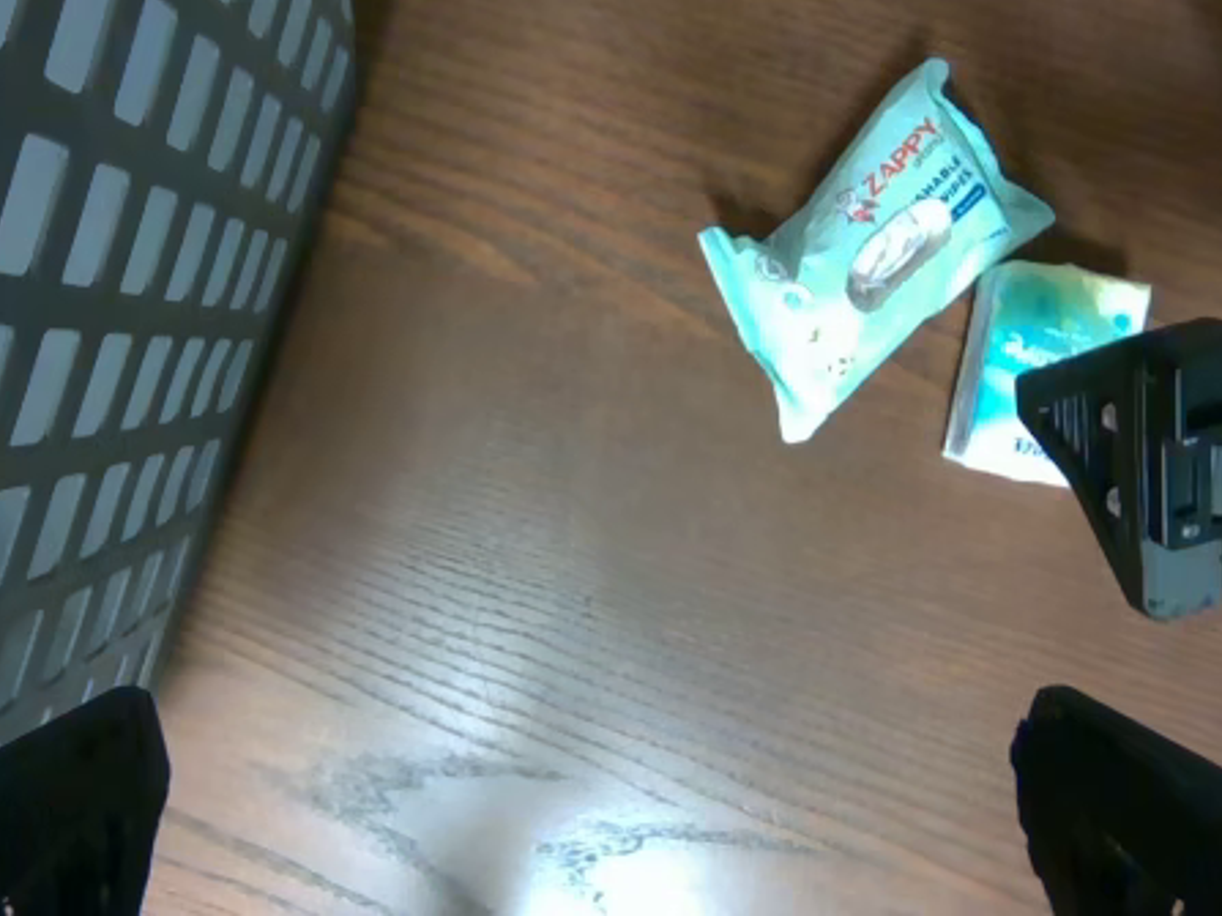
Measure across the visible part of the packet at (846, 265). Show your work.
Actual size ≈ 10.6 cm
Endpoints: (744, 344), (992, 155)
Size in the image = √((992 − 744)² + (344 − 155)²) = 312 px
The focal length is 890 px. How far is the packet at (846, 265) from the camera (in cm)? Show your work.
Distance = focal length × actual size ÷ size in the image = 890 × 10.6 ÷ 312 = 30.2 cm
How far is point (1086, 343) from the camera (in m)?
0.304
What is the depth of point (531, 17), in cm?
34.4
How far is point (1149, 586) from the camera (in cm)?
19.8
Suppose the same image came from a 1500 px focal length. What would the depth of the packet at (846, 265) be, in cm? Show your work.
Distance = focal length × actual size ÷ size in the image = 1500 × 10.6 ÷ 312 = 51.0 cm
